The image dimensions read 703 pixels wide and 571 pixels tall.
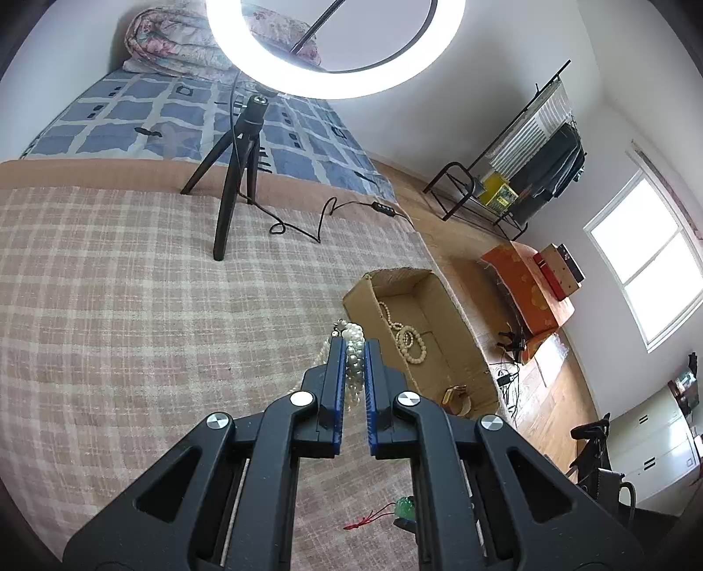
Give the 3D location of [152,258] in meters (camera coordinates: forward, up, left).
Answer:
(0.260, 0.022, 0.240)

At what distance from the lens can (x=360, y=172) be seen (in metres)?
0.76

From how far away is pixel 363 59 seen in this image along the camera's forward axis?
1.19m

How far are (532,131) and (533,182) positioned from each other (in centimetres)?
48.4

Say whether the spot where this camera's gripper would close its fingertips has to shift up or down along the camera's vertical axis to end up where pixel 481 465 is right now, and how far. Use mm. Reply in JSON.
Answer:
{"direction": "down", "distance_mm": 18}

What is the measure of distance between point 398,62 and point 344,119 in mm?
1517

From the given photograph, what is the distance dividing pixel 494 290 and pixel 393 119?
136.6cm

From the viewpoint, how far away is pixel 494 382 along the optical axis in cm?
37.3

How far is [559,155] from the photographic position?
161.2 cm

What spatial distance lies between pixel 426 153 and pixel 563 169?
1.24m

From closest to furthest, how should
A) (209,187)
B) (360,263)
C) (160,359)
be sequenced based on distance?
1. (160,359)
2. (209,187)
3. (360,263)

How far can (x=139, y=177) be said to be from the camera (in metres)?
0.30

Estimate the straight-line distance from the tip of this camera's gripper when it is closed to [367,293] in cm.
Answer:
21.2

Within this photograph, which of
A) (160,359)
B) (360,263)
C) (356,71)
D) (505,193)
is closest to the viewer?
(160,359)

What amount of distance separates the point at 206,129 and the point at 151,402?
580 millimetres

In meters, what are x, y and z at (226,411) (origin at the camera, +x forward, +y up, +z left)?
(0.219, -0.130, 0.122)

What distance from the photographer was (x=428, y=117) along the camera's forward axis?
65.67 inches

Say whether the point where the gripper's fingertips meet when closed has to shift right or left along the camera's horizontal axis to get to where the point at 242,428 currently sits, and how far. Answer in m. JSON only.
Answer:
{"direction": "left", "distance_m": 0.034}

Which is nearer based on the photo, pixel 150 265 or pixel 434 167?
pixel 150 265

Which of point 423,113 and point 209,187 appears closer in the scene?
point 209,187

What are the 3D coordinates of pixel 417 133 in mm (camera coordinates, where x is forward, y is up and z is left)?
(1778, 1067, -480)

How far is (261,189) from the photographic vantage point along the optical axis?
1.458ft

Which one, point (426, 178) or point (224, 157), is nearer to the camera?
point (224, 157)

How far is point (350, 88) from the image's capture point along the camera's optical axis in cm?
24.7

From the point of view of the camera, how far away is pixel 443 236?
170.2cm

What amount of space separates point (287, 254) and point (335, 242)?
10.5 cm

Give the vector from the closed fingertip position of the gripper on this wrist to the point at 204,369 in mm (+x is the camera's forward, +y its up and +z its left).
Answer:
(101, -57, 147)
